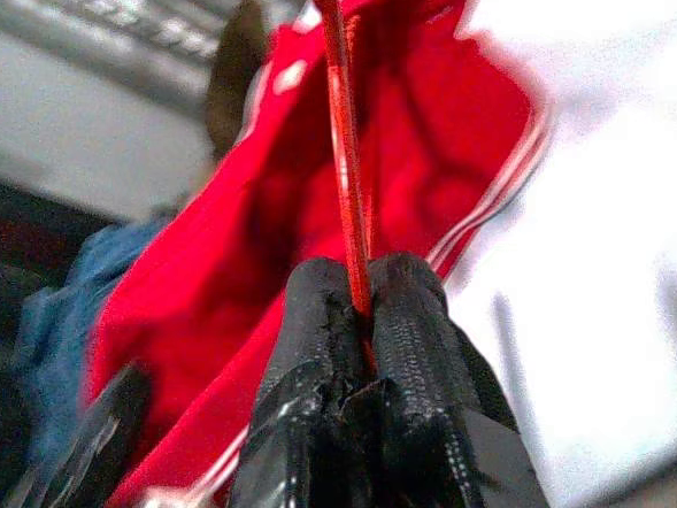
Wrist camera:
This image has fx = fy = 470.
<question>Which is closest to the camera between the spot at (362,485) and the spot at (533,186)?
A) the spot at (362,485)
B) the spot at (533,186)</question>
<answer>A</answer>
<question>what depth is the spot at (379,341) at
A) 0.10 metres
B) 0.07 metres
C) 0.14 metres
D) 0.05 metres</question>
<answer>B</answer>
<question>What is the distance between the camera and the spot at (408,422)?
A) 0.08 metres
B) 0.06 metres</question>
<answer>B</answer>
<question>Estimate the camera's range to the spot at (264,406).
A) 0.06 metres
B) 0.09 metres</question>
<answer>A</answer>
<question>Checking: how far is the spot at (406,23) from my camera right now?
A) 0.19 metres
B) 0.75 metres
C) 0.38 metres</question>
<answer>A</answer>
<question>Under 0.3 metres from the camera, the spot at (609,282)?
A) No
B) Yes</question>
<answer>B</answer>
